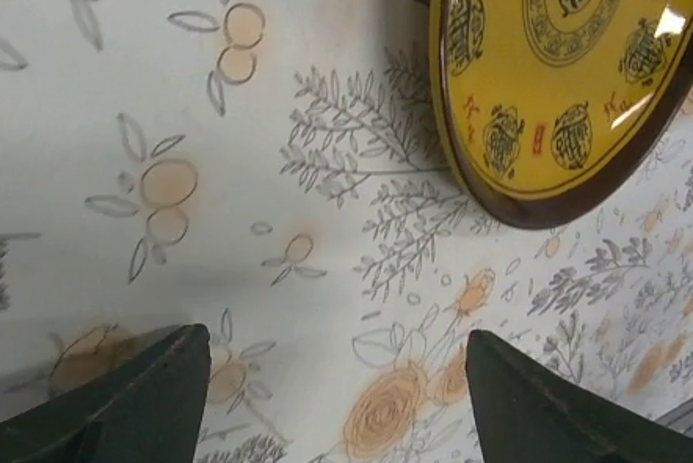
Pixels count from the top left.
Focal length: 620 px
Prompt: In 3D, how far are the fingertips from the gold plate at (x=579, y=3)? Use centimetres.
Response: ~13.2 cm.

